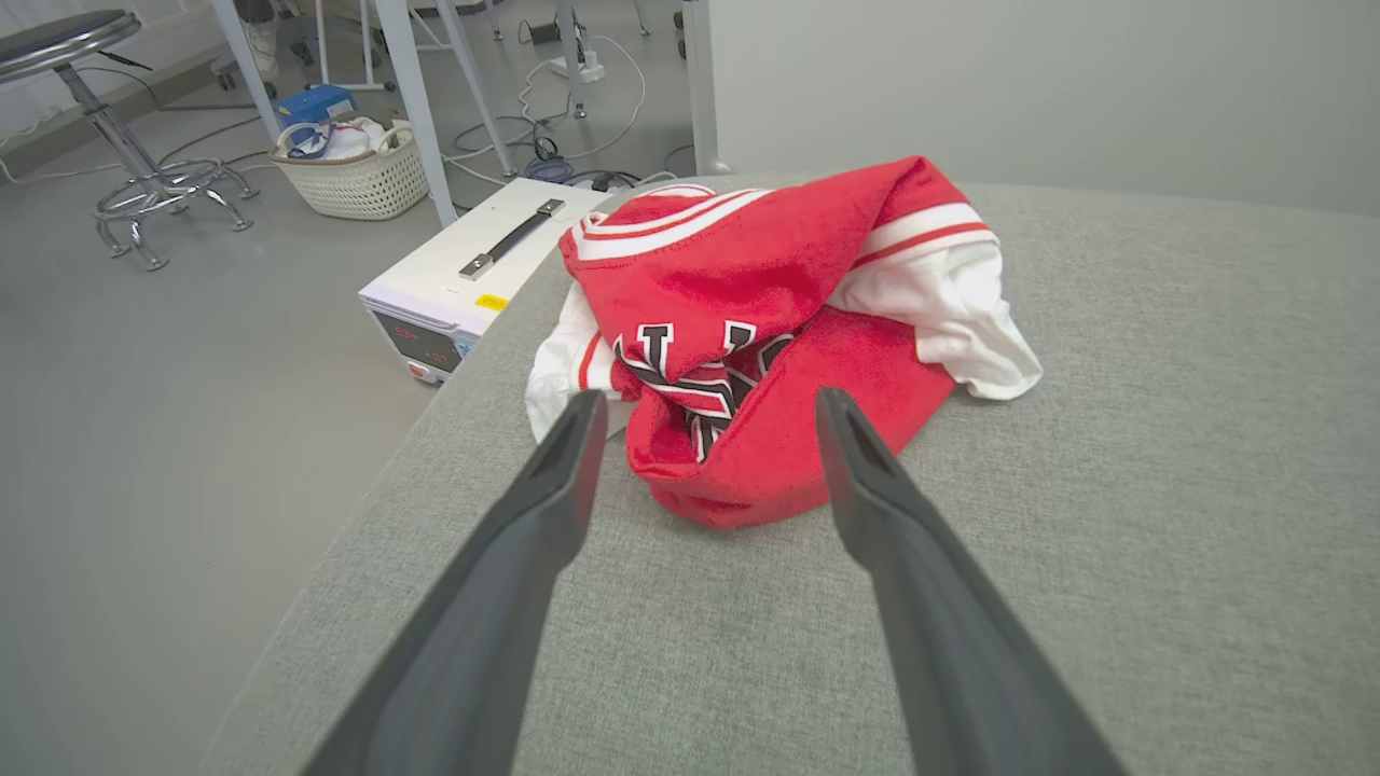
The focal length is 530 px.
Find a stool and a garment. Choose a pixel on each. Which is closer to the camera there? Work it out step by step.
Stool: pixel (109, 120), depth ≈ 103.4 cm
Garment: pixel (755, 324), depth ≈ 20.2 cm
Depths: 20.2 < 103.4
Closer: garment
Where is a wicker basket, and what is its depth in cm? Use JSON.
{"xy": [350, 166], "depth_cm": 107.3}
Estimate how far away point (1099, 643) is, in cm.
16.2
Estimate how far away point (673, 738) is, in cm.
16.3
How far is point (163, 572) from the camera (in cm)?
66.0
